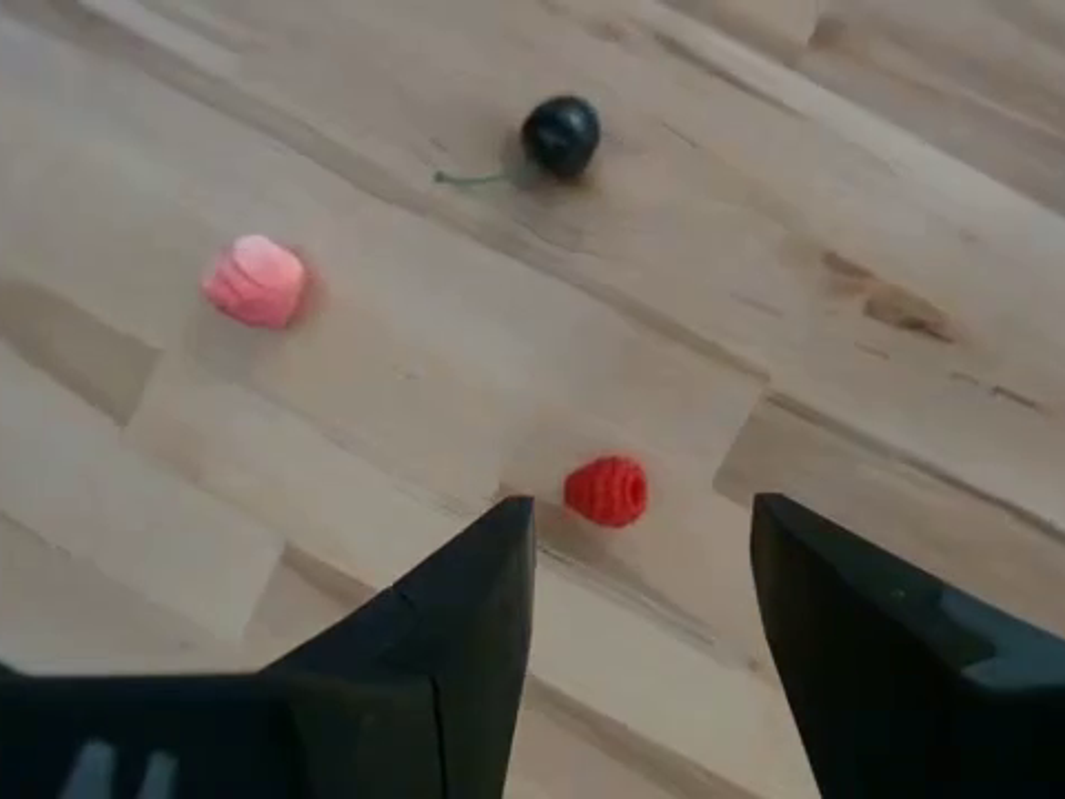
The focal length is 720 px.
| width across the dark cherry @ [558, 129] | 2.2 cm |
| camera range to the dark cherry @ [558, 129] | 21.9 cm |
